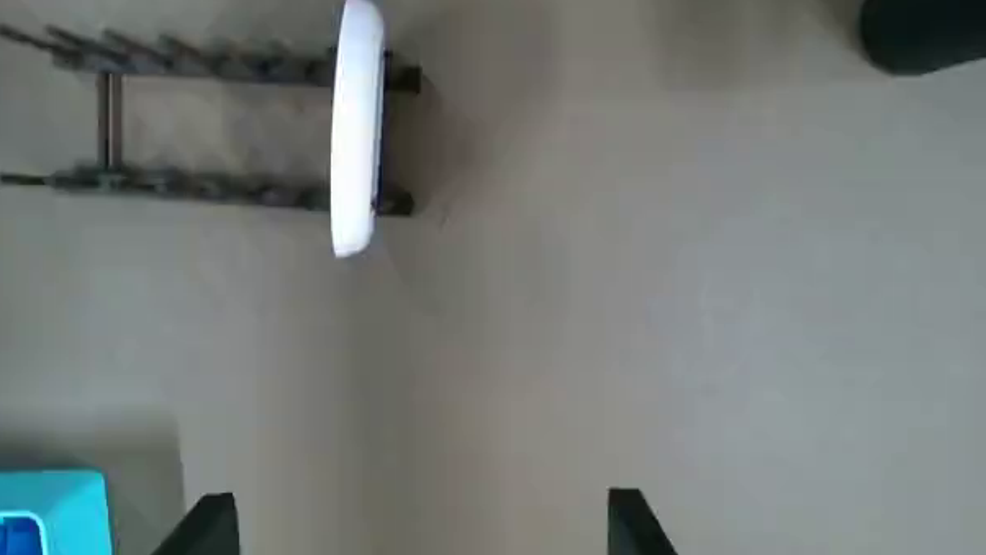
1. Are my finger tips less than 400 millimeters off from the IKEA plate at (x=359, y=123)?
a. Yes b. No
a
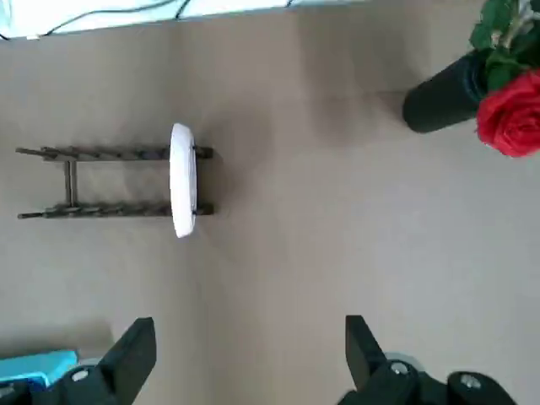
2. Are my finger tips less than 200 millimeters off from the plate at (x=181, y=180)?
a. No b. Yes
a
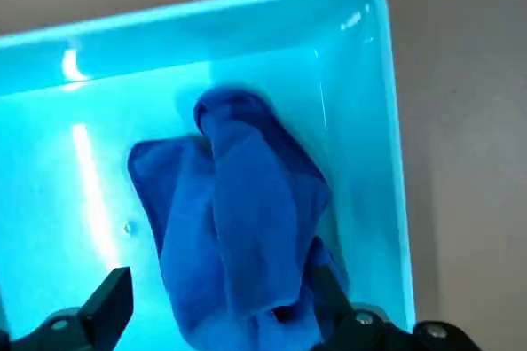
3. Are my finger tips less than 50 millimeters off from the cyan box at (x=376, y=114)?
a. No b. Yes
a
